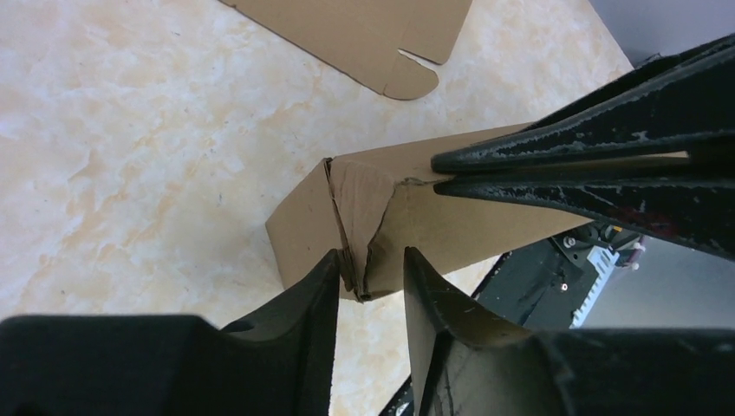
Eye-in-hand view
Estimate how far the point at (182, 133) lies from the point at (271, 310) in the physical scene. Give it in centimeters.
Close to 26.8 centimeters.
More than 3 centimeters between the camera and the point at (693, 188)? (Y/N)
Y
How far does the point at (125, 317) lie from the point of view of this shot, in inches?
About 1.3 inches from the camera.
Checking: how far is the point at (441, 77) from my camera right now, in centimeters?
Around 41.9 centimeters.
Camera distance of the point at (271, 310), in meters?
That's 0.085 meters.
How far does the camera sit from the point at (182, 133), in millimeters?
I'd estimate 302 millimeters.
